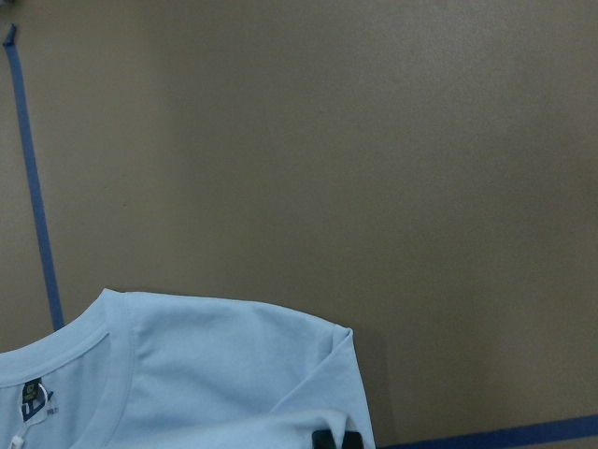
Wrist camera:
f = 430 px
- Compare pixel (403, 204) with pixel (82, 146): which one is closer to the camera? Use a full sentence.
- From the camera's viewpoint, the closer of pixel (403, 204) and pixel (82, 146) is pixel (403, 204).
- Depth to pixel (432, 333), please. Answer in inches. Round it. Use a full sentence.
- In camera coordinates, pixel (432, 333) has a depth of 9 inches.
- Which of pixel (322, 428) and pixel (261, 20) is at the greater distance from the camera? Use a full sentence.
- Between pixel (322, 428) and pixel (261, 20), the more distant from the lens is pixel (261, 20).
- Is pixel (70, 228) less than 30 inches away from where the picture was taken? Return a boolean.
- true
- Please estimate how far pixel (261, 20) lies from pixel (70, 228). Answer in inches. Round it. Use a full sentence.
- From pixel (261, 20) to pixel (70, 228) it is 8 inches.
- From where this photo was taken, how far away is pixel (579, 422), in inches? Round it. Use a full sentence.
- The camera sees pixel (579, 422) at a depth of 9 inches.
- how far between pixel (403, 204) and pixel (82, 146)
Answer in inches. Round it. Use a full sentence.
- Going straight from pixel (403, 204) to pixel (82, 146) covers 9 inches.
